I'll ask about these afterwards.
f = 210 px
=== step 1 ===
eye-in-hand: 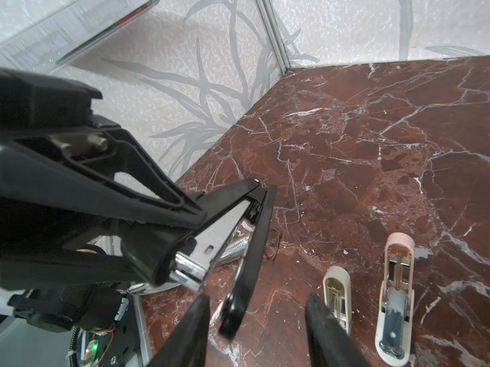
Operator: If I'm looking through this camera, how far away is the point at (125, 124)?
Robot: The camera is 592 millimeters from the point at (125, 124).
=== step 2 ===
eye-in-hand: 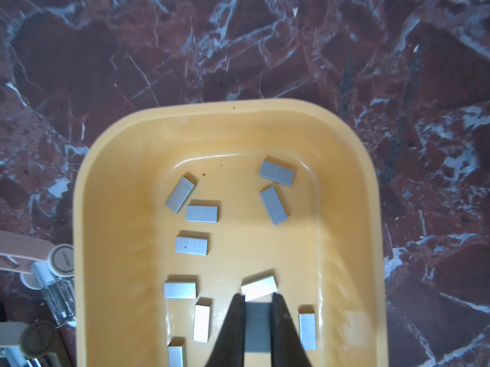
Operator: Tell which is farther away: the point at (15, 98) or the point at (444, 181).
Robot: My answer is the point at (15, 98).
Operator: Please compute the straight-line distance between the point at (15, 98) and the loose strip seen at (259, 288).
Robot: About 271 millimeters apart.
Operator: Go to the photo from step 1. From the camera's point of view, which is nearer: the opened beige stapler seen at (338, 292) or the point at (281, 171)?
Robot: The closer one is the opened beige stapler seen at (338, 292).
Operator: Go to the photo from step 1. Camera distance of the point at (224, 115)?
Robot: I'd say 726 millimeters.
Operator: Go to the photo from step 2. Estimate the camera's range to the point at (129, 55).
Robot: Estimated at 190 millimeters.
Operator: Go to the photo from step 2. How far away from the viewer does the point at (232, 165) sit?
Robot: 172 millimeters or so.
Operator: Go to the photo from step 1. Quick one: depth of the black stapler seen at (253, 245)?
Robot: About 114 millimeters.
